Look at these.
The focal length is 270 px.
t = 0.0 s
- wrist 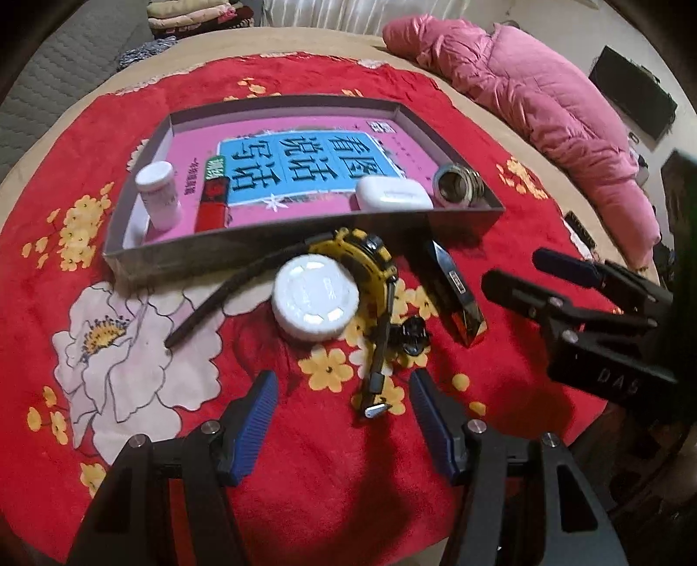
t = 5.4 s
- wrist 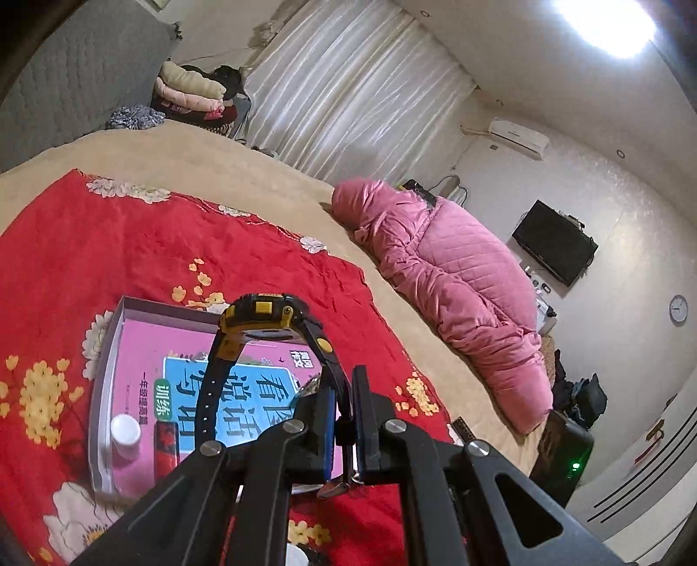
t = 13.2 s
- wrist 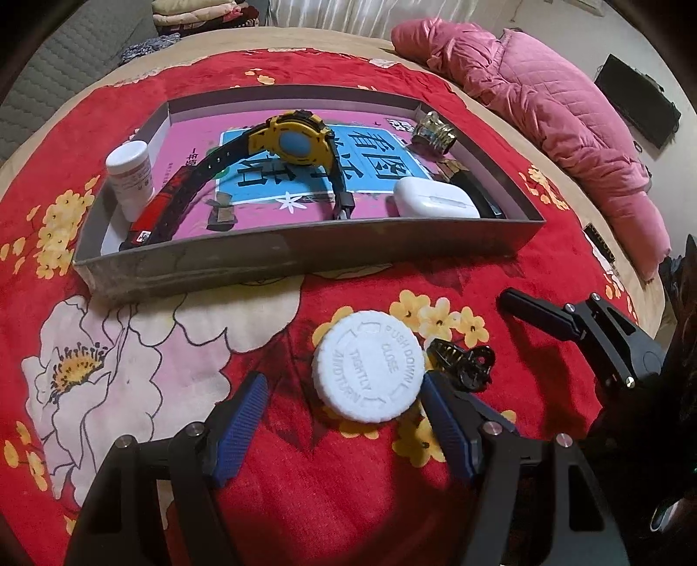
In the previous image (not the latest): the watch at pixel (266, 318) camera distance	11 cm
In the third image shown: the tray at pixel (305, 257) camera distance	12 cm
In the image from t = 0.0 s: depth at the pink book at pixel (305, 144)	23 cm
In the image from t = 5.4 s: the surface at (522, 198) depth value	218 cm
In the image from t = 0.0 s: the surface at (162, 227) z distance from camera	16 cm
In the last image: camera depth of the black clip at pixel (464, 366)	13 cm
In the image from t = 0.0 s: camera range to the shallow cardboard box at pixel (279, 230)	15 cm
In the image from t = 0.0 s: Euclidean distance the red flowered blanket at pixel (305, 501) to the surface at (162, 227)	20 cm
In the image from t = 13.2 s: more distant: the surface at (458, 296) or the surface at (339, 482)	The surface at (458, 296)
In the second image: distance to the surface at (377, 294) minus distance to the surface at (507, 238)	-151 cm
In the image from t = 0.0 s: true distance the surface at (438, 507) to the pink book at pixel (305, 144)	32 cm
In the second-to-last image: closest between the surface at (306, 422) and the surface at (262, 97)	The surface at (306, 422)
